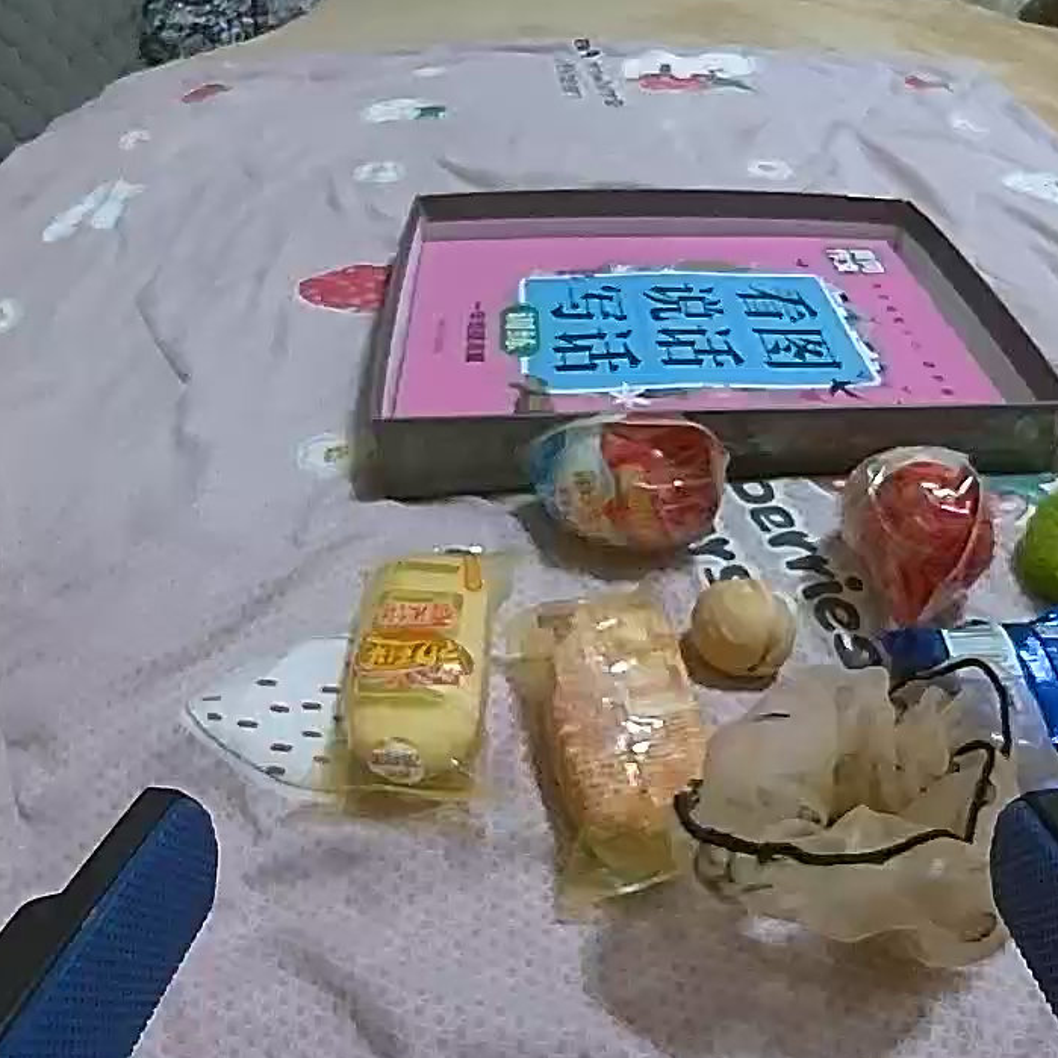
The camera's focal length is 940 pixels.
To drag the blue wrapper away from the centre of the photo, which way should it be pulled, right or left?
Right.
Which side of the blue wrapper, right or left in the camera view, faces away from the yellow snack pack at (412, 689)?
Right.
